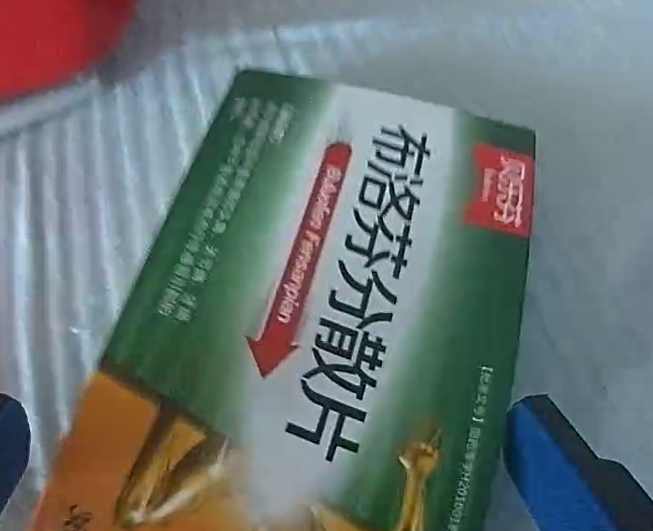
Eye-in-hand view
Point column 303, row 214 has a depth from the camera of 11.8 centimetres.
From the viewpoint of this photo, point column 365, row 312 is 11.0 centimetres away.
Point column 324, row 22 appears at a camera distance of 20.5 centimetres.
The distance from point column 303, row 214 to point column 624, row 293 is 10.2 centimetres.
